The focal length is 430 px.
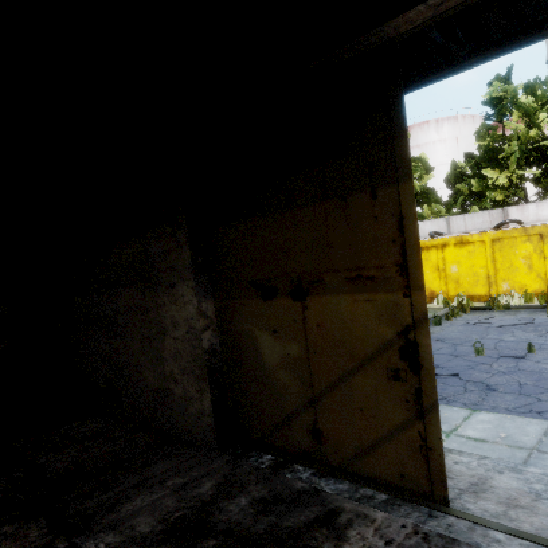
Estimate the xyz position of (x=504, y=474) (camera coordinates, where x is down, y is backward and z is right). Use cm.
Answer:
(213, -460, 243)

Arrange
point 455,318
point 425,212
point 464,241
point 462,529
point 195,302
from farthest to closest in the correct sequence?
point 425,212
point 464,241
point 455,318
point 195,302
point 462,529

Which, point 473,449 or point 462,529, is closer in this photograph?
point 462,529

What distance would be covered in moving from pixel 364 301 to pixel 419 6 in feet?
7.55

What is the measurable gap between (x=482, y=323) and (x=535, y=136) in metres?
17.4

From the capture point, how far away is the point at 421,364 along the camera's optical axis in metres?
3.66

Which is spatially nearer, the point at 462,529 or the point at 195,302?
the point at 462,529

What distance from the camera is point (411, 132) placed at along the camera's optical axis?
55916mm

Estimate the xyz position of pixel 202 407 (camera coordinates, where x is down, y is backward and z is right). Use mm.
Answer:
(1722, -5443, -935)

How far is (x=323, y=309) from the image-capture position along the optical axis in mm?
4315

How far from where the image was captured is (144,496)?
442cm

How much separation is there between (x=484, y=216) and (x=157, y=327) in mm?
21514

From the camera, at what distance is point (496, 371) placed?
8.39 m

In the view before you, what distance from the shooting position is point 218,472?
4765mm

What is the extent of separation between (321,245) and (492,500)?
9.13 feet

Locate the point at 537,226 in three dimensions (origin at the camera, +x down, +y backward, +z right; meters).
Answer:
(-1.60, -15.08, 8.96)

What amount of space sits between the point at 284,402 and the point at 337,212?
2.23m

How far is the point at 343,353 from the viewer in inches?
166

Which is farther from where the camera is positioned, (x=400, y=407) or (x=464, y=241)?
(x=464, y=241)

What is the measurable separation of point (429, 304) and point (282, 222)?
49.2 ft

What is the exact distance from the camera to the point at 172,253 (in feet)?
18.0

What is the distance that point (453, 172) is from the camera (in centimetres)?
3259

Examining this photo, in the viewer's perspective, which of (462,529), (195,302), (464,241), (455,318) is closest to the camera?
(462,529)
